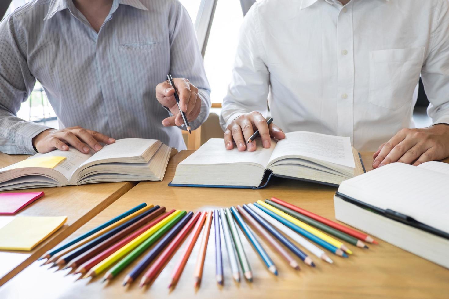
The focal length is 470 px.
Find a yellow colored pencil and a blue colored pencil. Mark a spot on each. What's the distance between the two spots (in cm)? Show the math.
Yellow colored pencil: at (97, 235), depth ≈ 57.9 cm
Blue colored pencil: at (93, 231), depth ≈ 59.1 cm
Offset across the image ≈ 0.9 cm
Depth offset = 59.1 - 57.9 = 1.2 cm
Distance = √(offset across the image² + depth offset²) = √(0.9² + 1.2²) = 1.5 cm
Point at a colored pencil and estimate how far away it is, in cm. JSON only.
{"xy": [326, 221], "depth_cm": 58.3}
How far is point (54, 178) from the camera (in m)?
0.80
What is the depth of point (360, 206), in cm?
57.3
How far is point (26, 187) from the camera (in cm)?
81.1
